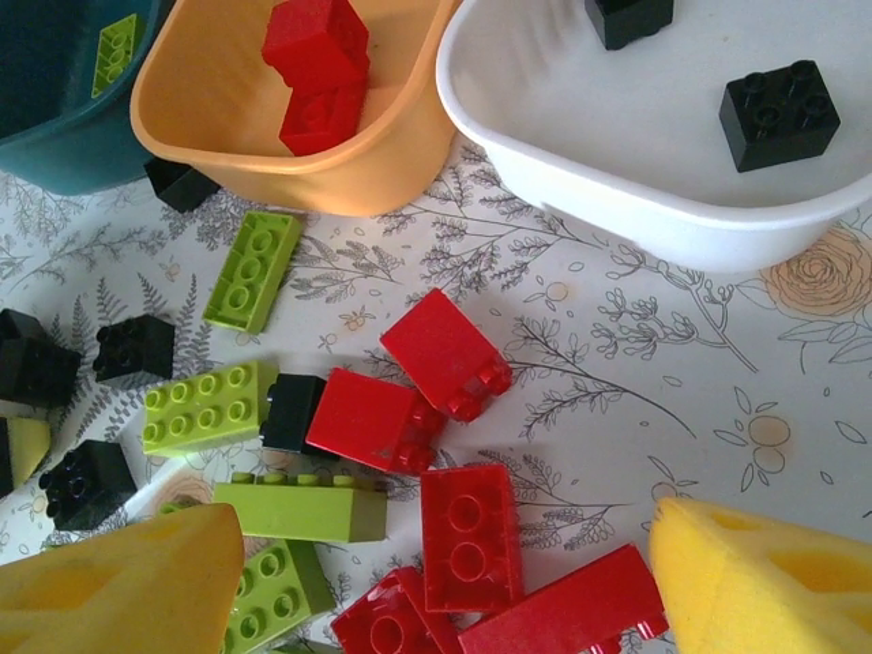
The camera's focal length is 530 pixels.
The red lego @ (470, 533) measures 1.3 inches across.
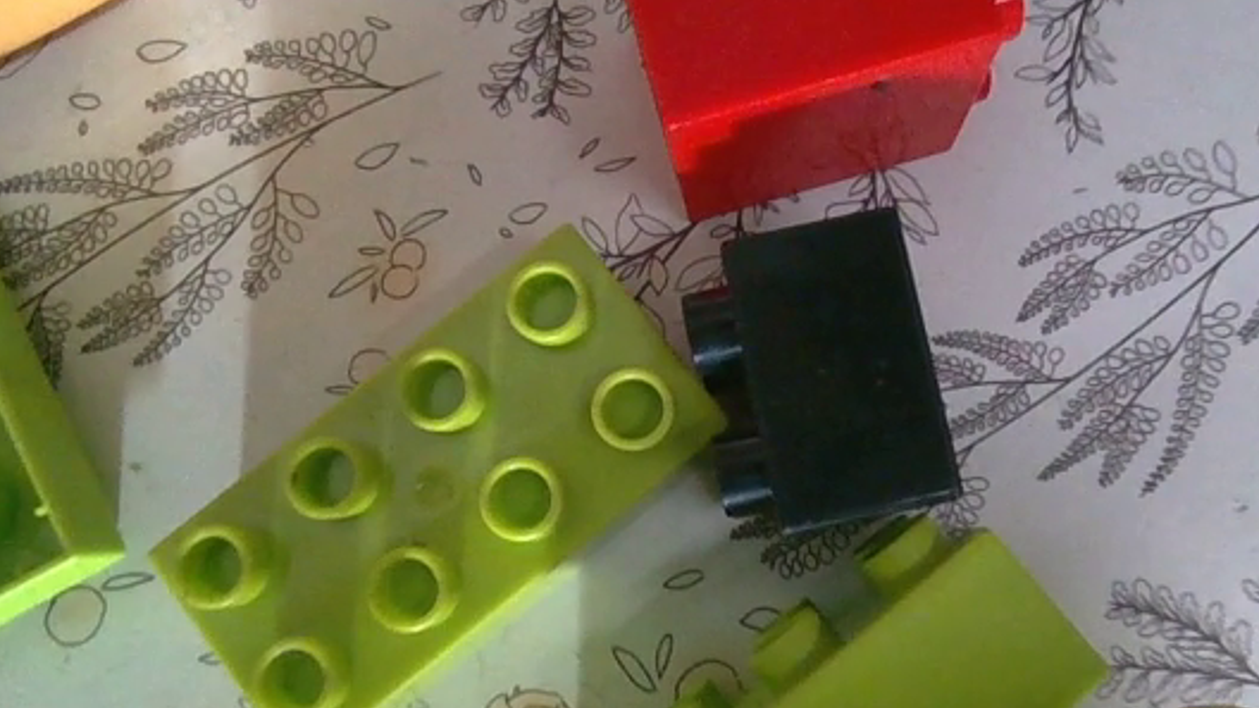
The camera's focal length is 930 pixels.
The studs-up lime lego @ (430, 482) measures 1.2 inches across.
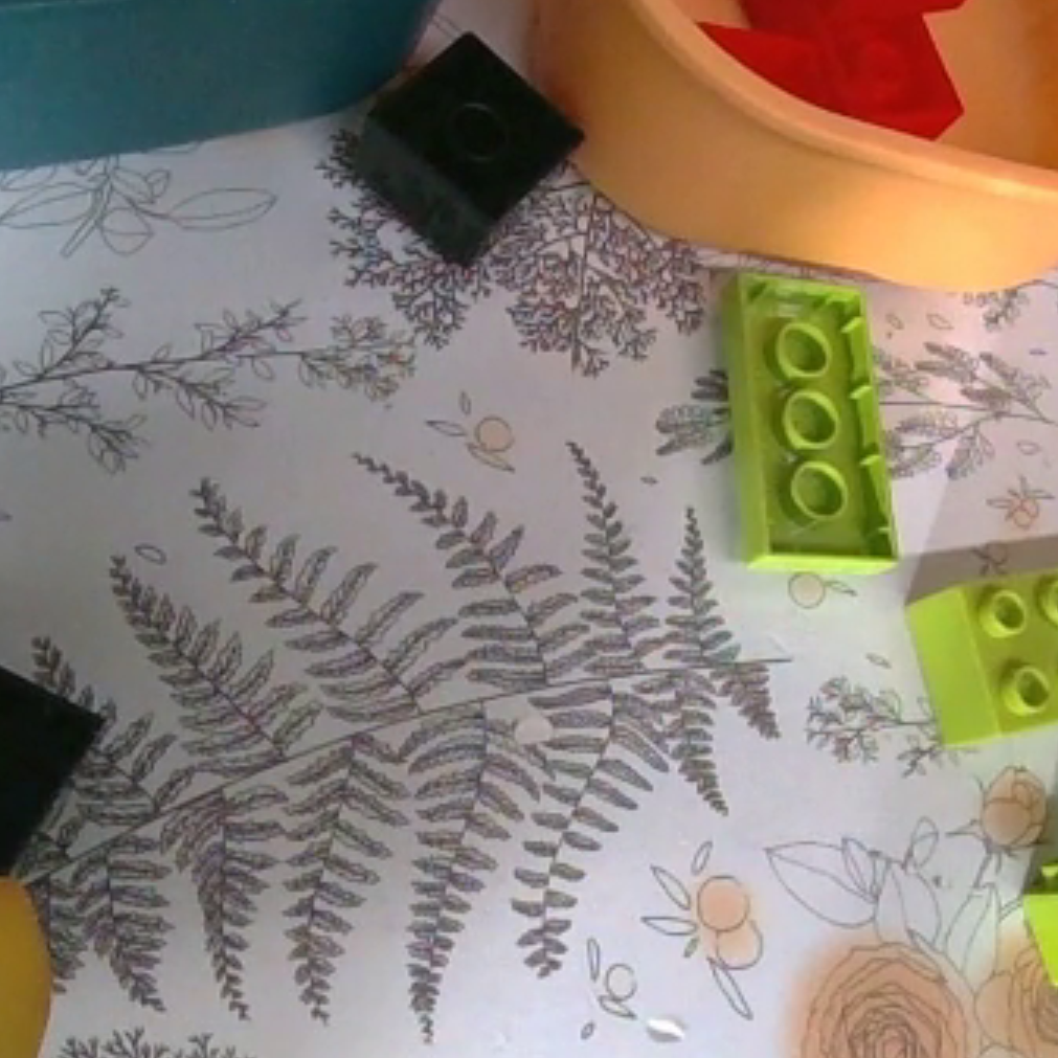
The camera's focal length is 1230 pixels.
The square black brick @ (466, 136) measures 1.3 inches across.
